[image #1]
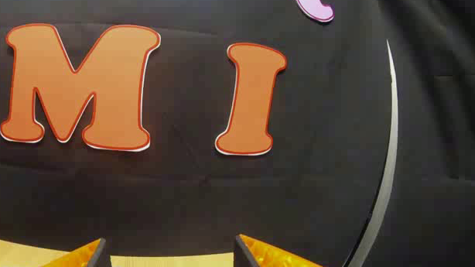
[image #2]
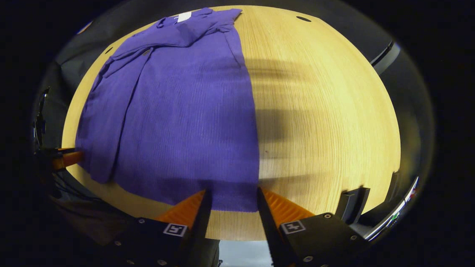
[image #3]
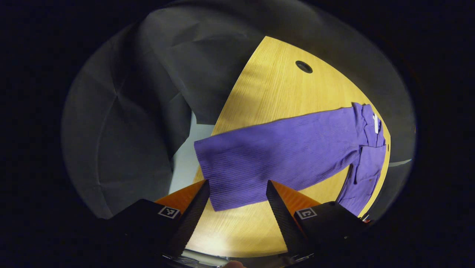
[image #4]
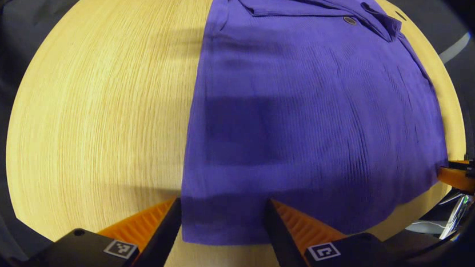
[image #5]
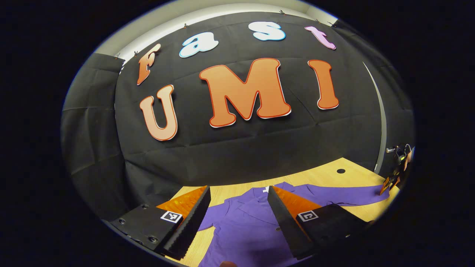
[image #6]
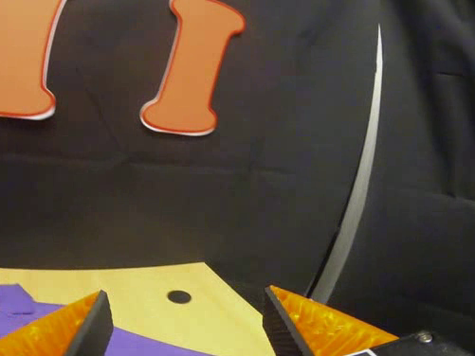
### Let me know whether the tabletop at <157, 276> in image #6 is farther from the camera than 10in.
yes

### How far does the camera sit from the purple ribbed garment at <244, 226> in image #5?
about 12.2in

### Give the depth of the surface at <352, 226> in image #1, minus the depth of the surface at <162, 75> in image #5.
14.4in

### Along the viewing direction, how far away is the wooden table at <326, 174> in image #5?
about 19.5in

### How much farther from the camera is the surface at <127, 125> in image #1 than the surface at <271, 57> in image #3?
9.7in

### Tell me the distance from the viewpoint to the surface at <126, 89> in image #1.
about 18.1in

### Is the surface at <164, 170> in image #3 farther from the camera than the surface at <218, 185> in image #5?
no

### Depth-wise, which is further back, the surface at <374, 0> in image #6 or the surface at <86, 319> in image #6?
the surface at <374, 0> in image #6

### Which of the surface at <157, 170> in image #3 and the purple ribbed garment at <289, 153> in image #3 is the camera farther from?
the surface at <157, 170> in image #3

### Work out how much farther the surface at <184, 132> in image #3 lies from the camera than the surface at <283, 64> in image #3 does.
about 18.7in

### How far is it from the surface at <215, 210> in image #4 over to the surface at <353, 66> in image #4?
about 9.2in

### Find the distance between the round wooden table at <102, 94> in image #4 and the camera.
about 6.1in

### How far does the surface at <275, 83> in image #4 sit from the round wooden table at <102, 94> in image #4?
about 7.2in

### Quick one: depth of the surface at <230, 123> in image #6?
about 24.6in

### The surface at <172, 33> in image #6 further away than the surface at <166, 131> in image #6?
no

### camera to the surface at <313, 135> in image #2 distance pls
about 5.8in

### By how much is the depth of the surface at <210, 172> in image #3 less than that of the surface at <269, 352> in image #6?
12.4in

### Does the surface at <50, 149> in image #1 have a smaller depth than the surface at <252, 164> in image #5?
yes

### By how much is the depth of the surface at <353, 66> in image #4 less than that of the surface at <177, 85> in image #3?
9.8in

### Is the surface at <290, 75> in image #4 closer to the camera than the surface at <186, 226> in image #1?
yes

